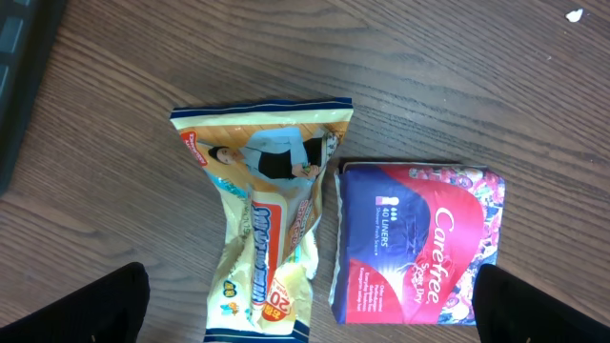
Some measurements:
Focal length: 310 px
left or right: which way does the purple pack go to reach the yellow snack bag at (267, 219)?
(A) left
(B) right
A
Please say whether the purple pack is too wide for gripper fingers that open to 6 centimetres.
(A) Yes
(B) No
A
